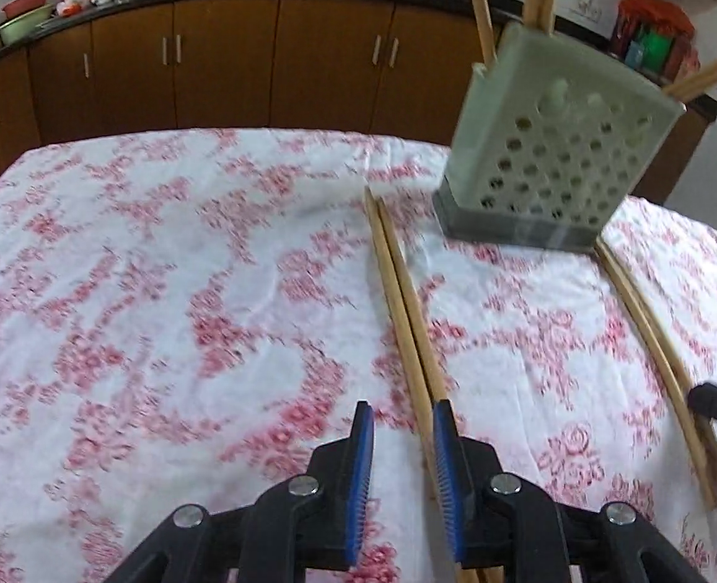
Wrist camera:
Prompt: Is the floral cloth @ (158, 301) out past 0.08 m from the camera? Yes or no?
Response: yes

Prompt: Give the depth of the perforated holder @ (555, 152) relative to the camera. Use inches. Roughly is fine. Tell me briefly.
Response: Looking through the camera, the perforated holder @ (555, 152) is about 8 in away.

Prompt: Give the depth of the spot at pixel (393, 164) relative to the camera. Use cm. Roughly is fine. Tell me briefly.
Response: The distance from the camera to the spot at pixel (393, 164) is 30 cm.

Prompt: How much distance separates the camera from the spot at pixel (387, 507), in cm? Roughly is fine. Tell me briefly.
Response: The spot at pixel (387, 507) is at a depth of 13 cm.

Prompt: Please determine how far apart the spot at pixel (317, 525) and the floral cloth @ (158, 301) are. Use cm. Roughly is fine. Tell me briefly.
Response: The distance separating the spot at pixel (317, 525) and the floral cloth @ (158, 301) is roughly 15 cm.

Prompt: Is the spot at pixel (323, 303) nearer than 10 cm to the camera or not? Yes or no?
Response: no

